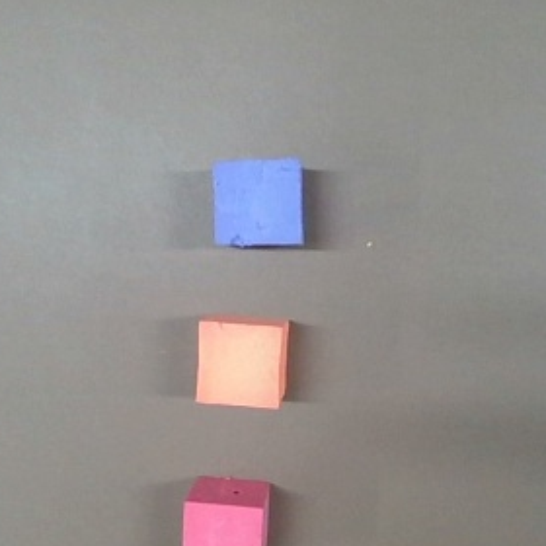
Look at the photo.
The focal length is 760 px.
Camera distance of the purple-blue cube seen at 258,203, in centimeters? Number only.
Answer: 53.0
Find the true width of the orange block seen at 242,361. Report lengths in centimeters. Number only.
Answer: 6.7
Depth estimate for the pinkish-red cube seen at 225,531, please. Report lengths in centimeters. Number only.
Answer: 56.5
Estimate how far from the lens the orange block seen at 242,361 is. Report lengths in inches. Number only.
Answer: 21.7
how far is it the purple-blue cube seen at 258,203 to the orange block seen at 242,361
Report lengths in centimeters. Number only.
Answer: 11.4
